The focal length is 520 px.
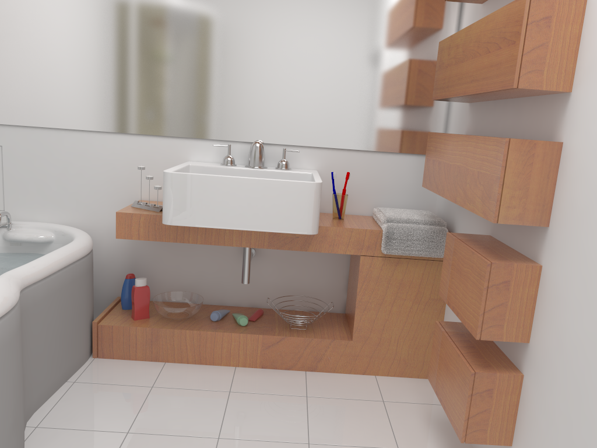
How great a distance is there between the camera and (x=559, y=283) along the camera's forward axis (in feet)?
4.67

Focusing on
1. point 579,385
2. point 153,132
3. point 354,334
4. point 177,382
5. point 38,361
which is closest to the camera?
point 579,385

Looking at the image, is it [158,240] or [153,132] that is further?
[153,132]

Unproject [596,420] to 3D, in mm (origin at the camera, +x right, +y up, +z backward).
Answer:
(702, -463, -1218)

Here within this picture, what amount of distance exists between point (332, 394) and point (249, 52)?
1.64 metres

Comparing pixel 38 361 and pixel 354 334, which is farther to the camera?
pixel 354 334

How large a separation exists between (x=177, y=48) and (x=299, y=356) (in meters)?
1.59

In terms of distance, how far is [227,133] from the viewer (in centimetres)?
258

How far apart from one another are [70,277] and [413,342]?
1558mm

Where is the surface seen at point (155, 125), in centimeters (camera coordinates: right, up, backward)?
(-71, 49, -258)

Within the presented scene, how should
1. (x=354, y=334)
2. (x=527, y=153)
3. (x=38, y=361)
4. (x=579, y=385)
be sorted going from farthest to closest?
(x=354, y=334) > (x=38, y=361) > (x=527, y=153) > (x=579, y=385)

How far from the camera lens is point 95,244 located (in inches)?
106

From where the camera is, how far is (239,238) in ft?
7.65

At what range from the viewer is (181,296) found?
268 cm

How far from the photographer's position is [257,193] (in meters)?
2.10

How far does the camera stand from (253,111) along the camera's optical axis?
101 inches

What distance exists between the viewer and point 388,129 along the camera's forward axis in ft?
8.49

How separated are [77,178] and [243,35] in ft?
3.63

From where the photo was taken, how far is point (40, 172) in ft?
8.62

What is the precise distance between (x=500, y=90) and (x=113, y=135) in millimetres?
1855

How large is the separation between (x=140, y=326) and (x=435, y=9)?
206cm

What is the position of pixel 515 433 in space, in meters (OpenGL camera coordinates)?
(0.68, -0.66, -1.63)
